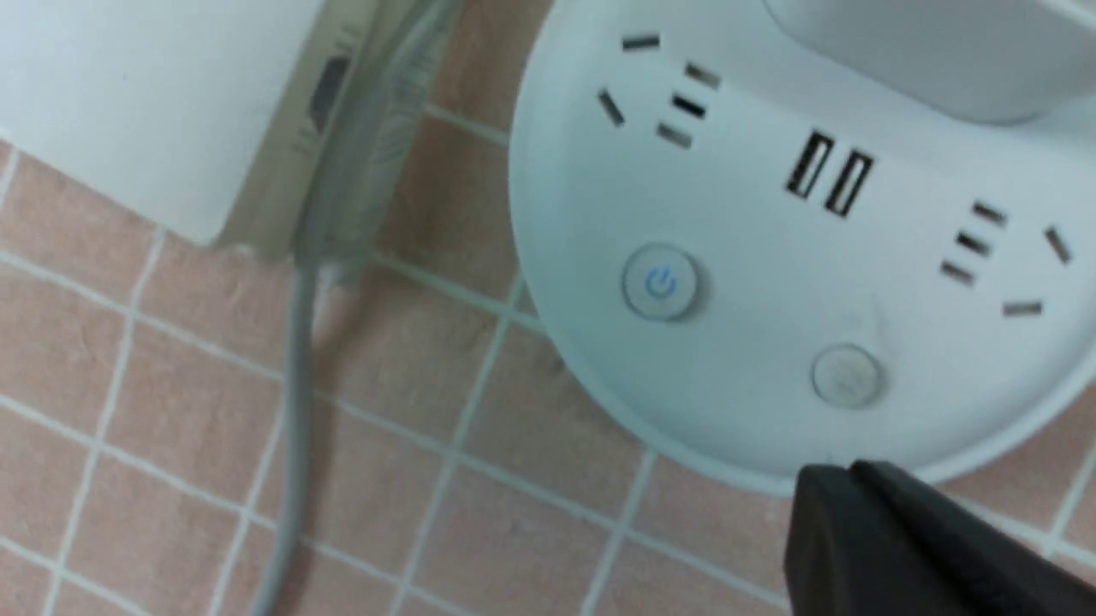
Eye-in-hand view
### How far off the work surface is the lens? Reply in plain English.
It's 7.6 inches up.

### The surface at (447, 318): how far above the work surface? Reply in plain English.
Its height is 0.0 inches.

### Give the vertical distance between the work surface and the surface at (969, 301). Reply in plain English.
It's 1.2 inches up.

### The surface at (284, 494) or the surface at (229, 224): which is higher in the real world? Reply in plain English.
It's the surface at (229, 224).

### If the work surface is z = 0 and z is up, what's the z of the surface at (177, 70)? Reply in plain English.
It's 1.5 inches up.

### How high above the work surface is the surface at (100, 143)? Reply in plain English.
It's 1.5 inches up.

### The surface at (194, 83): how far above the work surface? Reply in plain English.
Its height is 1.5 inches.

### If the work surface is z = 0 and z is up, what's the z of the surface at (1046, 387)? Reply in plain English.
It's 1.0 inches up.

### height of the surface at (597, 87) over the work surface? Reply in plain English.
Its height is 1.2 inches.

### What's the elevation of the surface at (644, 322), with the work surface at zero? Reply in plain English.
Its height is 1.2 inches.

